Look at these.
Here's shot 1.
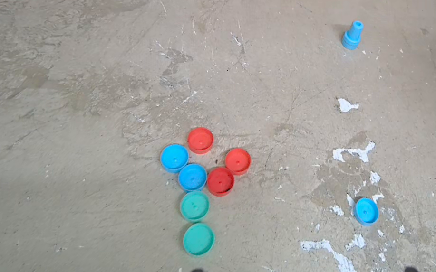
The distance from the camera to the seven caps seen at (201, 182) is 33.5 centimeters.
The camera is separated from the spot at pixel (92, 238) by 31.4 centimeters.
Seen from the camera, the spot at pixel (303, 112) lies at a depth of 38.4 centimeters.
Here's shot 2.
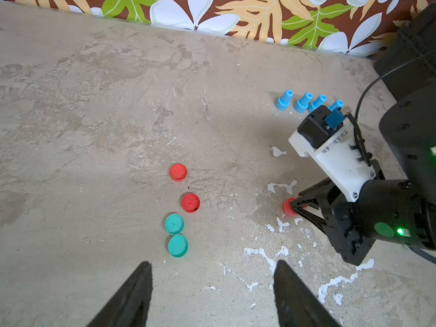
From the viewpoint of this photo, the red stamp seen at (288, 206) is 31.7 centimeters away.
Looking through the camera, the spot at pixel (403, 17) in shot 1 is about 49.4 centimeters away.
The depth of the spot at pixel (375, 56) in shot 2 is 68.5 centimeters.
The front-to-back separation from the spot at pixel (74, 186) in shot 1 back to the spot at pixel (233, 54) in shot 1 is 8.9 centimeters.
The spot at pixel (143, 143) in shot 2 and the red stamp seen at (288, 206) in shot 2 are 24.9 centimeters apart.
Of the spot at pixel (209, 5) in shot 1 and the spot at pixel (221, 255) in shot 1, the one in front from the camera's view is the spot at pixel (221, 255) in shot 1.
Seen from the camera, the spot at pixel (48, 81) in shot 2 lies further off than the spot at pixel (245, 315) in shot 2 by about 8.1 centimeters.
